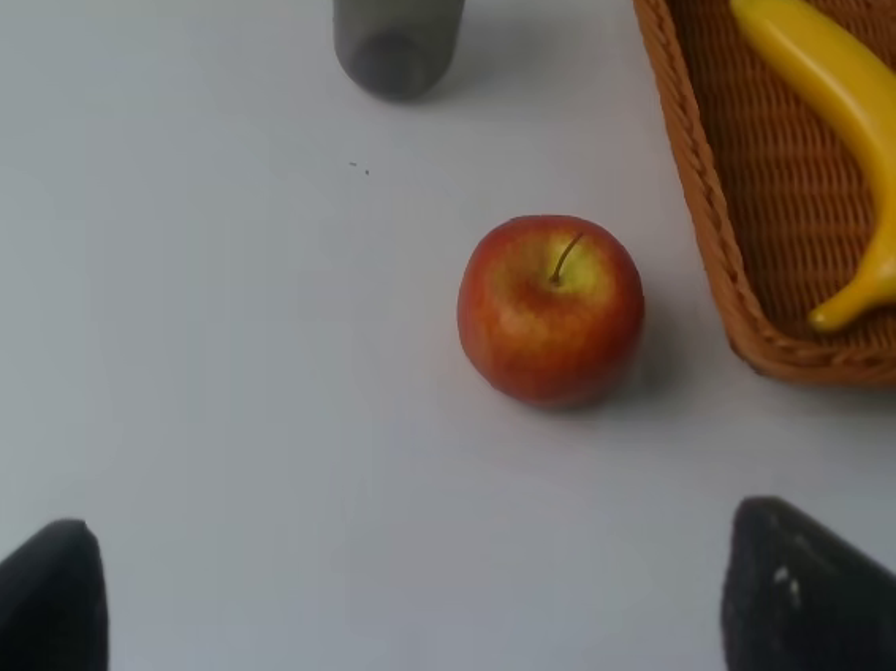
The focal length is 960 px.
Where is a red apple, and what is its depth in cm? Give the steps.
Pixel: (551, 309)
Edge pixels: (551, 216), (551, 407)
Size in pixels = 407 - 216 = 191 px
True size ~ 8.0 cm
Depth = focal length * true size / size in pixels = 960 * 8.0 / 191 = 40.2 cm
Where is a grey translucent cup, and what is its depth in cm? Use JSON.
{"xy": [402, 0], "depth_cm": 43.3}
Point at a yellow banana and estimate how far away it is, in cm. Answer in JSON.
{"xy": [835, 106], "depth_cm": 47.7}
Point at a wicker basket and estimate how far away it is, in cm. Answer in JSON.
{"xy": [690, 140], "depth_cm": 43.1}
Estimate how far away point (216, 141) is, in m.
0.478
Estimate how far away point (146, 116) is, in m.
0.480
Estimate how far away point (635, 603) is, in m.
0.398
